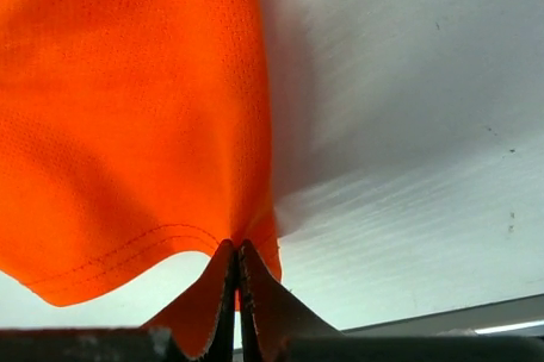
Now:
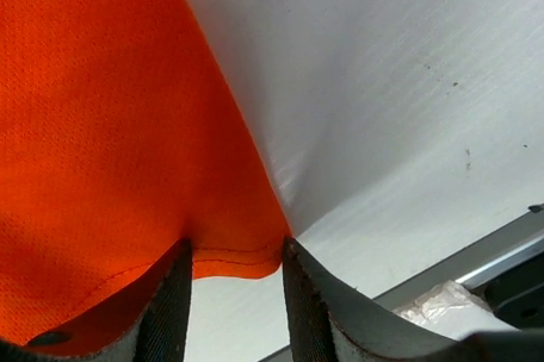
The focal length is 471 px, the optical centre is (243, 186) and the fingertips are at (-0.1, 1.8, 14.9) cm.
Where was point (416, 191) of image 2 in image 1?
[455, 236]
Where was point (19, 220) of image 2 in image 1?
[106, 159]
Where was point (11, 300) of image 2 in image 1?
[83, 221]
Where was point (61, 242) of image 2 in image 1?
[131, 186]
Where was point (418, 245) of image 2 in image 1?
[446, 286]
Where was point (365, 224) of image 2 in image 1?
[400, 251]
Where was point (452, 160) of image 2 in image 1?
[495, 218]
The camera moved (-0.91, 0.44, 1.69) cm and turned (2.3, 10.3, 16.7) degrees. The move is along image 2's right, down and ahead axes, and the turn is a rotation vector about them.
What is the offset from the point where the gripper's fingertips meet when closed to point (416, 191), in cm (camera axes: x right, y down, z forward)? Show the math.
Same point in image 1: (455, 236)
Lens distortion: small
Without the rotation = (455, 236) rotated by (-2.3, -10.3, -16.7) degrees = (369, 204)
Disparity in x = 369 − 416 = -47 px
Pixels from centre = 369 − 243 = 126 px
Depth = (focal length × move right − pixels from centre × move ahead) / disparity = (471 × (-0.91) − 126 × 1.69) / (-47) = (-428.61 − 212.94) / (-47) = -641.55 / (-47) = 13.6 cm
Right of the camera = (x − centre x) × depth / focal length = (416 − 243) × 13.6 / 471 = 5.0 cm
Down from the camera = (y − centre y) × depth / focal length = (191 − 186) × 13.6 / 471 = 0.1 cm
From the fingertips = (right, down, depth) − fingertips = (5.0, 0.1, 13.6) − (-0.1, 1.8, 14.9) = (5.1, -1.7, -1.3) cm
Is that point where the fingertips would close? no
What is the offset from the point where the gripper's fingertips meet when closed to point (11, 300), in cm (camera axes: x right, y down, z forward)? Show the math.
Same point in image 1: (83, 221)
Lens distortion: small
Without the rotation = (83, 221) rotated by (-2.3, -10.3, -16.7) degrees = (3, 305)
Disparity in x = 3 − 11 = -8 px, too small to triangulate
Depth by eye ≈ 14.6 cm
Right of the camera = (x − centre x) × depth / focal length = (11 − 243) × 14.6 / 471 = -7.2 cm
Down from the camera = (y − centre y) × depth / focal length = (300 − 186) × 14.6 / 471 = 3.5 cm
From the fingertips = (right, down, depth) − fingertips = (-7.2, 3.5, 14.6) − (-0.1, 1.8, 14.9) = (-7.1, 1.7, -0.3) cm
Is that point where the fingertips would close? no
